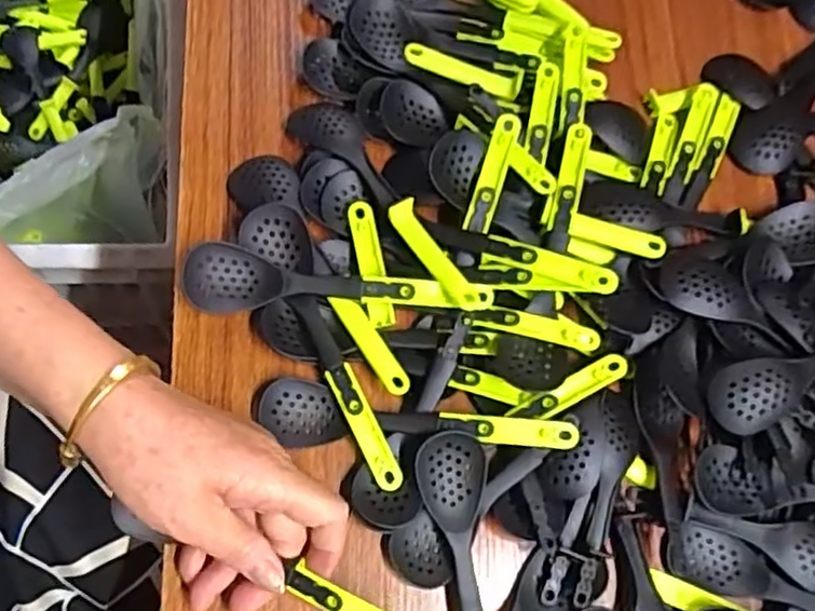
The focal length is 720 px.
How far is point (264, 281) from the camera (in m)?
0.403
